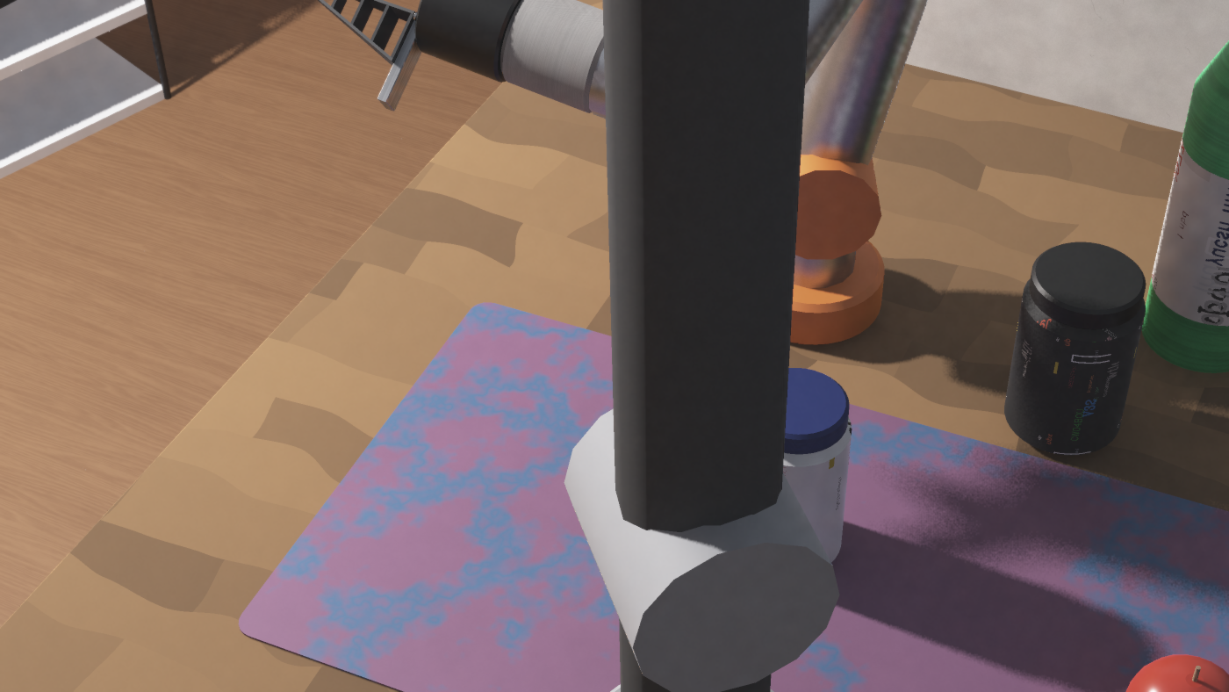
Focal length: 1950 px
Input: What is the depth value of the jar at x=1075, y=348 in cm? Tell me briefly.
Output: Maybe 112.3 centimeters.
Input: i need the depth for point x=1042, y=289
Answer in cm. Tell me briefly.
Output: Depth: 112.3 centimeters.
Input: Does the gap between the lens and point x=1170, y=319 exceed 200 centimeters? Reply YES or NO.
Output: NO
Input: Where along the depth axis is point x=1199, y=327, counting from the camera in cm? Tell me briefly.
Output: Roughly 121.9 centimeters.
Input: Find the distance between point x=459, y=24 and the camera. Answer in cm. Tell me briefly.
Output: The camera is 106.7 centimeters from point x=459, y=24.
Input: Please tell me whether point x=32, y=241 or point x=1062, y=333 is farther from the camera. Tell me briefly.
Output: Point x=32, y=241 sits farther back.
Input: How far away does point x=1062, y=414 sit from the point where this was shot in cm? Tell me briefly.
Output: Around 115.9 centimeters.
